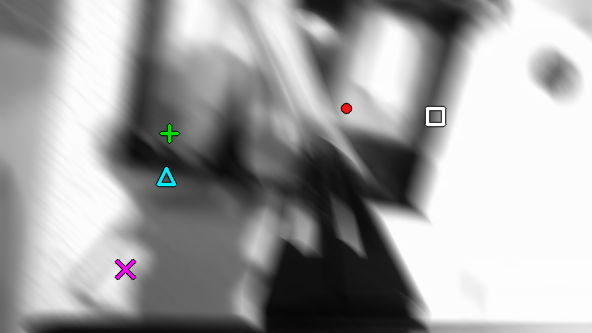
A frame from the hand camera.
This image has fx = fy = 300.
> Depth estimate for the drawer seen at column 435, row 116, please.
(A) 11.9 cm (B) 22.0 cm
(B) 22.0 cm
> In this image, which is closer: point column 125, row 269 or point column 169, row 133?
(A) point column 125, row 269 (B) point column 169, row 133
(B) point column 169, row 133
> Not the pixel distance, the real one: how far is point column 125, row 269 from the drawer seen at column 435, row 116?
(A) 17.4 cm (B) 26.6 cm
(B) 26.6 cm
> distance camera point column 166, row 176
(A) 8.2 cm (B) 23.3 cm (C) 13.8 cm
(B) 23.3 cm
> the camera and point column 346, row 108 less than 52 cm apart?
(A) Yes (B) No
(A) Yes
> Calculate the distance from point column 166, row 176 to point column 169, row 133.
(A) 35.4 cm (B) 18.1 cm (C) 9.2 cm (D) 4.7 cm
(D) 4.7 cm
